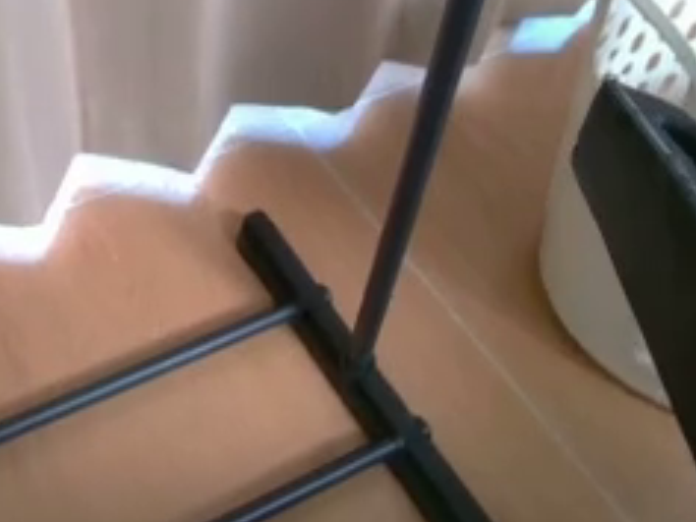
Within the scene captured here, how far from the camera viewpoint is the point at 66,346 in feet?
3.120

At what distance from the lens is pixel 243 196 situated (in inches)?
43.64

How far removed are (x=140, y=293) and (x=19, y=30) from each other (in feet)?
1.064

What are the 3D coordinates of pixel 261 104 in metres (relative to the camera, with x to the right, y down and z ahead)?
(-0.104, -0.185, 1.141)

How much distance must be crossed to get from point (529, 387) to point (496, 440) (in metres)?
0.072

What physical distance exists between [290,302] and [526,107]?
46.0cm

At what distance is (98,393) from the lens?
90.3 cm

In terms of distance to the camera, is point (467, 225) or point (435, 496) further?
point (467, 225)

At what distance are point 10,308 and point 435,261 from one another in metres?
0.459

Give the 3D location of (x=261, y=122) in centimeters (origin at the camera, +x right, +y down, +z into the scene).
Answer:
(-10.7, -16.9, 117.2)

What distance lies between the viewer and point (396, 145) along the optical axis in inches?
47.17

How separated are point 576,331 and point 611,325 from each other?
5.2 cm

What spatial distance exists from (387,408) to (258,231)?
23.6 centimetres

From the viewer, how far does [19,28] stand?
2.566 feet

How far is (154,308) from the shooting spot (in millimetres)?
996

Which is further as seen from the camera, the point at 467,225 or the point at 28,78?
the point at 467,225

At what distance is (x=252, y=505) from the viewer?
34.00 inches

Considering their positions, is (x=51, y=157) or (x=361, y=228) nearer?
(x=51, y=157)

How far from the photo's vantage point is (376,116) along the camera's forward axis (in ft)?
4.008

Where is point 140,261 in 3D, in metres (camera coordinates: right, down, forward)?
(-0.225, 0.000, 1.031)

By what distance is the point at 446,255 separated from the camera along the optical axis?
3.619 feet
